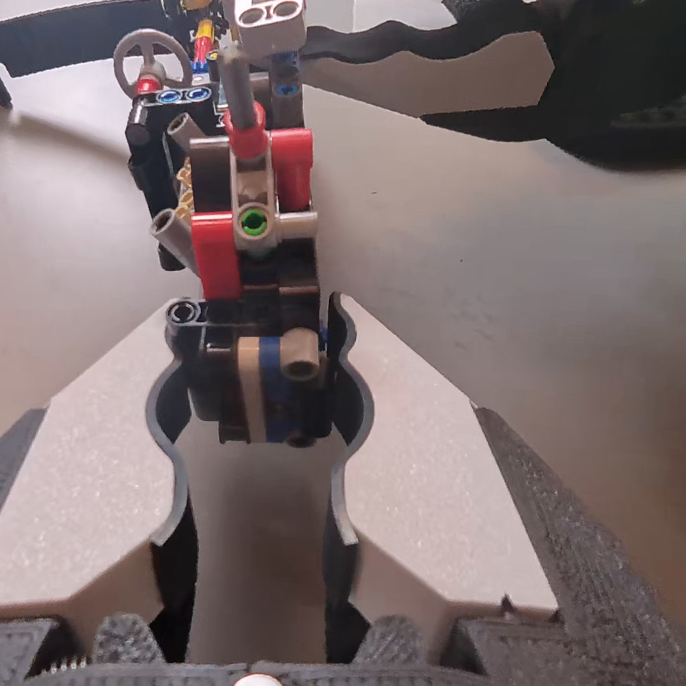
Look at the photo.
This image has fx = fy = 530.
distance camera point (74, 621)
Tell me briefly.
About 0.057 m.

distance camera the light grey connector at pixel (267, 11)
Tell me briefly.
About 0.118 m.

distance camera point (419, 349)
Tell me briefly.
About 0.250 m.

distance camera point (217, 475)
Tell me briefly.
About 0.191 m.

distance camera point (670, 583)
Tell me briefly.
About 0.232 m.

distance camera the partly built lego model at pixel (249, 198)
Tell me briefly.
About 0.099 m.

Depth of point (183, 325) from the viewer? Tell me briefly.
Approximately 0.111 m.

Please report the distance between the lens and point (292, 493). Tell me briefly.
Somewhere near 0.197 m.

